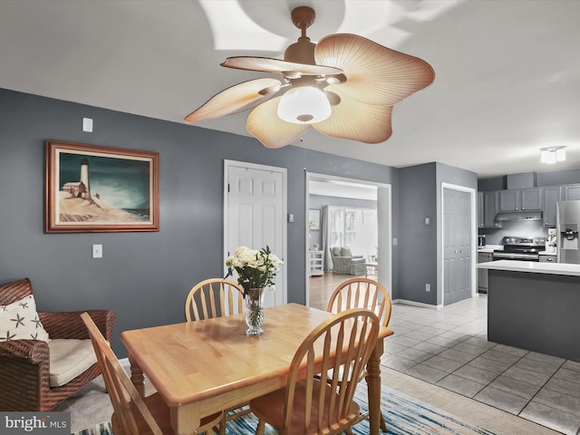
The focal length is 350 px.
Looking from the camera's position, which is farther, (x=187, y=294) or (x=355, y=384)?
(x=187, y=294)

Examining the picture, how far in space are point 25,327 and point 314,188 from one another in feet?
25.0

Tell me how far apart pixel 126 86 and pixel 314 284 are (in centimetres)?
656

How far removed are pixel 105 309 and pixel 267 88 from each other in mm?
2674

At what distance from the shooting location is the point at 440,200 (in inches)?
232

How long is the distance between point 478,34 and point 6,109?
135 inches

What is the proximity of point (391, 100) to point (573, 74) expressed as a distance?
77.4 inches

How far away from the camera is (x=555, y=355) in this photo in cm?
362

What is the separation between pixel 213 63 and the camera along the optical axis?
7.70 feet

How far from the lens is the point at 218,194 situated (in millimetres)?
3887

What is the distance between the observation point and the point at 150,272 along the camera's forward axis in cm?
343

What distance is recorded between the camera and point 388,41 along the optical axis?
2068 mm

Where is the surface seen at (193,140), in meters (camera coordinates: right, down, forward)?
(-1.04, -0.84, 3.74)

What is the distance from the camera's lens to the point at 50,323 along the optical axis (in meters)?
2.68

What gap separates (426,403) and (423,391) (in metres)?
0.20

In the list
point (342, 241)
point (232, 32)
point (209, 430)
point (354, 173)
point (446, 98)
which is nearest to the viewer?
point (209, 430)

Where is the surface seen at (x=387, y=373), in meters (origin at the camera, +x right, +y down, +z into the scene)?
(0.89, 1.43, 3.17)

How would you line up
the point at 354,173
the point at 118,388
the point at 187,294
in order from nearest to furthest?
1. the point at 118,388
2. the point at 187,294
3. the point at 354,173

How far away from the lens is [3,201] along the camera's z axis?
273 cm

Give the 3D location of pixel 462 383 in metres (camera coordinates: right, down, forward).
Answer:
(1.48, 1.43, 2.97)

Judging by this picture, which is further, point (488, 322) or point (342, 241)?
point (342, 241)

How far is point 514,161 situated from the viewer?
5.75 m

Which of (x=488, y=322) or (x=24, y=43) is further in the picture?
(x=488, y=322)
